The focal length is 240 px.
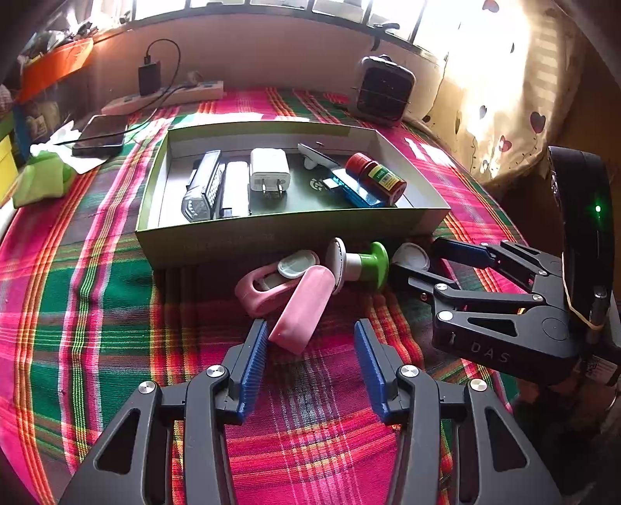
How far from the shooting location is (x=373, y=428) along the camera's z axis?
104 millimetres

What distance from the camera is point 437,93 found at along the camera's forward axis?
46.0 cm

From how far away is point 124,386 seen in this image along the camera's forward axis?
0.087 metres

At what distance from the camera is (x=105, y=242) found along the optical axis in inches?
5.27

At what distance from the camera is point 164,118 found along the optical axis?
27.2 centimetres

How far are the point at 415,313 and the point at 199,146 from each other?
249mm

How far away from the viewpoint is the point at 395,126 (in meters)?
0.407

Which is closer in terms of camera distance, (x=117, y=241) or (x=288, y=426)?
(x=288, y=426)

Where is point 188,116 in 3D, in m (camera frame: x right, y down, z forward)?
(-0.186, -0.224, 0.280)

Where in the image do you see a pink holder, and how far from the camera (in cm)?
[268,288], 12.3 cm

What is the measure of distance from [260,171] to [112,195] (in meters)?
0.150

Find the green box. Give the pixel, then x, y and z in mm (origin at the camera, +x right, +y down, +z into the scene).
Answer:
[291, 229], at (-11, -21, 144)

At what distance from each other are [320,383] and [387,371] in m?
0.052

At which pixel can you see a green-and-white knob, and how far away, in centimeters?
(361, 264), 13.9 centimeters

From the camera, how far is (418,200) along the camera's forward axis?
224 millimetres

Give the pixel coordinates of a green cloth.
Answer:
[43, 179]

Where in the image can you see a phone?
(103, 127)

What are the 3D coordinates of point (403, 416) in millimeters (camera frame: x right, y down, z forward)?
(30, 48, 61)

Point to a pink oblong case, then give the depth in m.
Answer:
(303, 307), 0.113 m

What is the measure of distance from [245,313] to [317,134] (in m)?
0.212

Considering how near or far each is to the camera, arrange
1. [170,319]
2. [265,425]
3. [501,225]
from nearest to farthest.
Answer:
[265,425] → [170,319] → [501,225]

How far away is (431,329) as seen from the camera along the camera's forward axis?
14.9 centimetres

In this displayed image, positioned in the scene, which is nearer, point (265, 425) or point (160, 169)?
point (265, 425)
